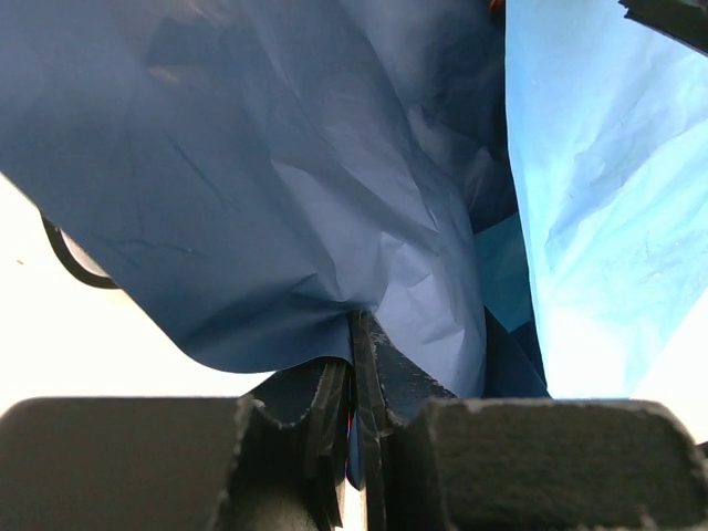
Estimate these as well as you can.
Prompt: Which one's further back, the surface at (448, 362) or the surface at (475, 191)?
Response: the surface at (475, 191)

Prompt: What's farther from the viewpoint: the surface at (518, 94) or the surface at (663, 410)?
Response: the surface at (518, 94)

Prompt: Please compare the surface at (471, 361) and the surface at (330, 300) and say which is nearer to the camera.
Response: the surface at (330, 300)

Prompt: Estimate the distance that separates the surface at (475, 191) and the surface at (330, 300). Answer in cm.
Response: 16.9 cm

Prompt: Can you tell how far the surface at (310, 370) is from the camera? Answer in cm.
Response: 9.3 cm

